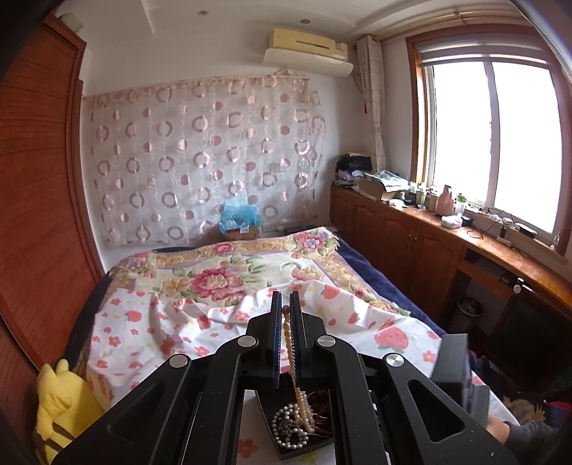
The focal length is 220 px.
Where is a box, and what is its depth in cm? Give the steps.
Location: (241, 233)
Opposite edges: (225, 237), (258, 231)
Apparent size = sqrt((258 - 225)^2 + (237 - 231)^2) = 34 px
Physical size ≈ 29.3 cm
Depth = focal length * physical size / apparent size = 220 * 29.3 / 34 = 189.6 cm
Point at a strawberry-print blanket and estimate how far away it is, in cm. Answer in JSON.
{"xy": [181, 302], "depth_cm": 84.6}
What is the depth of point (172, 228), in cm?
186.7
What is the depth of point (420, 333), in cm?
40.4
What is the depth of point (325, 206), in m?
2.328
